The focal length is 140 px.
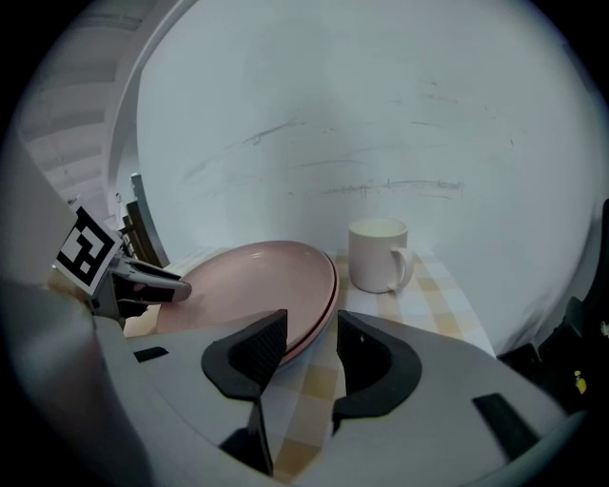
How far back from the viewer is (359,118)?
20.9 centimetres

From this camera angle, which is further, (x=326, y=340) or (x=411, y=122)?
(x=411, y=122)

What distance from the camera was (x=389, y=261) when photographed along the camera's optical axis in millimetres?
161

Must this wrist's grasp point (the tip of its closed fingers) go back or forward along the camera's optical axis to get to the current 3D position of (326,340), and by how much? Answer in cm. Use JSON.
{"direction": "forward", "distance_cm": 3.6}

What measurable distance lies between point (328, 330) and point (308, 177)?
0.27m

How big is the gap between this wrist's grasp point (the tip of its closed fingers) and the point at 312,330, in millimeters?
33

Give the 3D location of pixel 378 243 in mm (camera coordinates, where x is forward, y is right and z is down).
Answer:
(158, 78, 3)

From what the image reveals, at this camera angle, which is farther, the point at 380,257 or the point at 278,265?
the point at 278,265

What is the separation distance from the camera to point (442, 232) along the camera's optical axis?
0.24 meters

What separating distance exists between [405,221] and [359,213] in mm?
97

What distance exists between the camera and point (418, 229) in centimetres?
25.3

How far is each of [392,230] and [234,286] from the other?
225 millimetres

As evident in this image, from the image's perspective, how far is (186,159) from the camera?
0.37 metres

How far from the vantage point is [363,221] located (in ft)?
0.69

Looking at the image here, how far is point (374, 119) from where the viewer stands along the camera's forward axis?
0.662 ft

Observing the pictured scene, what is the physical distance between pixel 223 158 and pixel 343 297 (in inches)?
17.38

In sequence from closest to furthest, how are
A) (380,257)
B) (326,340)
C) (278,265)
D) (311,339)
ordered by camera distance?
(311,339) < (326,340) < (380,257) < (278,265)

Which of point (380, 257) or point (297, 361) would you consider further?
point (380, 257)

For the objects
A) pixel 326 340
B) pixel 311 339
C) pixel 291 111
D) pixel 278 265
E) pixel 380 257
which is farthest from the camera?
pixel 291 111

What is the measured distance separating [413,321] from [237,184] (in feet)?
1.49

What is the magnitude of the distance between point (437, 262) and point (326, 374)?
0.26 metres

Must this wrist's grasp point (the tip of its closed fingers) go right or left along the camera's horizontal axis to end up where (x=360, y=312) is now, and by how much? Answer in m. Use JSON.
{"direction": "right", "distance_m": 0.071}

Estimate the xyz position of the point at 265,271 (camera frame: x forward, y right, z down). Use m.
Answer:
(0.195, -0.064, 0.042)

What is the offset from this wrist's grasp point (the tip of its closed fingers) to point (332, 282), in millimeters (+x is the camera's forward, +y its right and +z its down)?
(38, 30, -11)

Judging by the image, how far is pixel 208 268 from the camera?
196mm

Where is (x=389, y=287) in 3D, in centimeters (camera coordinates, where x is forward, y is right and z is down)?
(17.5, 10.6, 6.2)

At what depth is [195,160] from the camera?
35.8 cm
